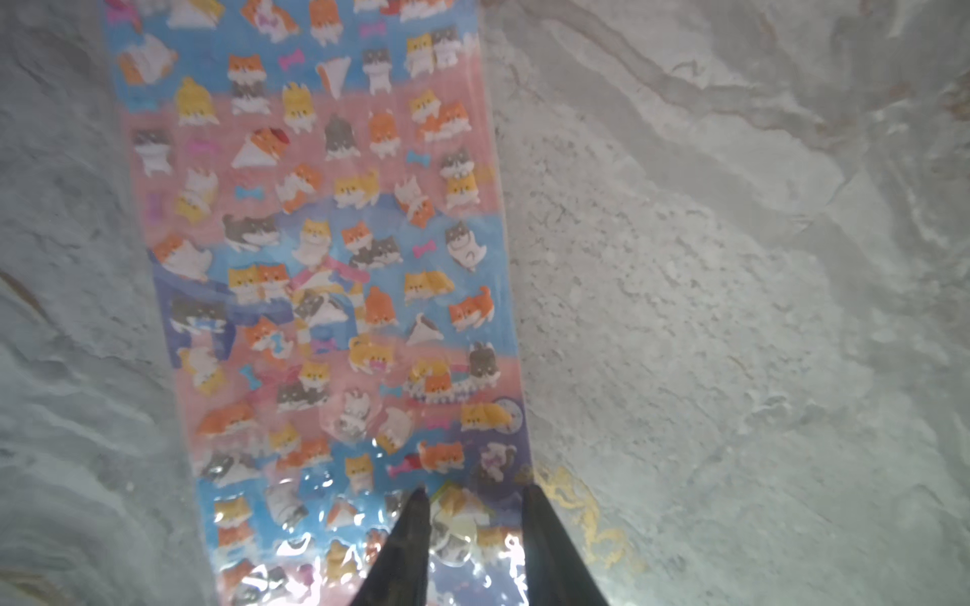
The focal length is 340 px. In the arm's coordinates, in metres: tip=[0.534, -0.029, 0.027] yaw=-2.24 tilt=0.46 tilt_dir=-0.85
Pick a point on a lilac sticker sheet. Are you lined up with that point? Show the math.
Lilac sticker sheet: pixel (314, 178)
Spot straight below the gripper: (474, 489)
Offset right in the image ≈ -0.045 m
Offset up in the image ≈ 0.086 m
Image right, in the arm's axes = (cos(yaw), sin(yaw)) = (cos(-2.24), sin(-2.24)) = (-0.620, -0.784)
Image up, in the arm's axes = (-sin(yaw), cos(yaw)) = (0.784, -0.620)
Move = offset right * image right + offset up * image up = -0.045 * (-0.620, -0.784) + 0.086 * (0.784, -0.620) = (0.095, -0.018) m
Goal = tip + move = (0.534, -0.029) + (0.095, -0.018) = (0.629, -0.047) m
Distance to move = sqrt(0.095^2 + (-0.018)^2) = 0.097 m
Lined up (within 0.02 m)? 0.097 >= 0.02, so no
